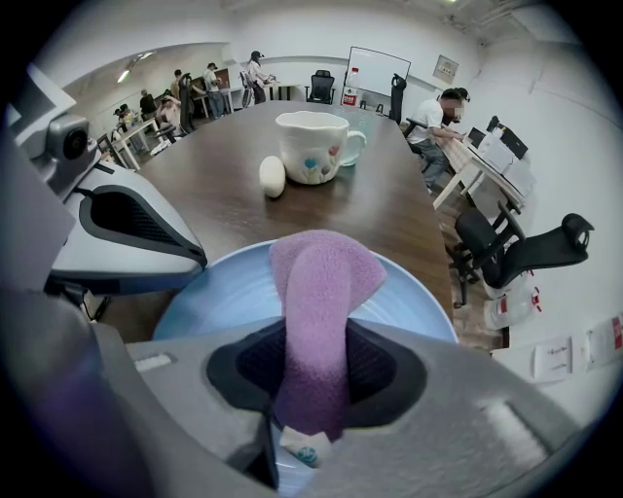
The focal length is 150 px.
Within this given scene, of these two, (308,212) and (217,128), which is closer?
(308,212)

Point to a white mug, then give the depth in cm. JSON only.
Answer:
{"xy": [312, 146], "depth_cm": 16.0}

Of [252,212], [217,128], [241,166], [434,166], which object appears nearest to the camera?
[252,212]

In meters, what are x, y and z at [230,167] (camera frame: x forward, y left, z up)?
(0.238, 0.160, 0.150)

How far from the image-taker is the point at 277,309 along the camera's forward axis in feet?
0.383

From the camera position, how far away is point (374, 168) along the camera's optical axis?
265 millimetres

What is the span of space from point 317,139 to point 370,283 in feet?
0.543

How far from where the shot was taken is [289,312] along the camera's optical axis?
0.298 ft

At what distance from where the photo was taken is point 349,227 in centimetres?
18.0

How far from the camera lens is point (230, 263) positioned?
110 millimetres

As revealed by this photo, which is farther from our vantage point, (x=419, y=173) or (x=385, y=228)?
(x=419, y=173)

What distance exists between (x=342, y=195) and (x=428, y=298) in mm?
170

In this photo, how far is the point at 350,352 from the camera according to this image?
0.077 m

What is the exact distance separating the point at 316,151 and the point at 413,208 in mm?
174

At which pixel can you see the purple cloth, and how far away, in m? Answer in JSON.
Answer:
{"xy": [320, 283], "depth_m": 0.092}

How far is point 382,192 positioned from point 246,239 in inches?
8.54

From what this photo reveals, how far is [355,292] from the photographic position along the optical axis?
10.0 centimetres

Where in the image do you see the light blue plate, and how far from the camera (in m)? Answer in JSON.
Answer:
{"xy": [214, 291], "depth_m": 0.106}

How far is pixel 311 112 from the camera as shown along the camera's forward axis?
0.184 m

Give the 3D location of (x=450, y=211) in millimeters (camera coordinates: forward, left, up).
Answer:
(1513, -1784, 467)
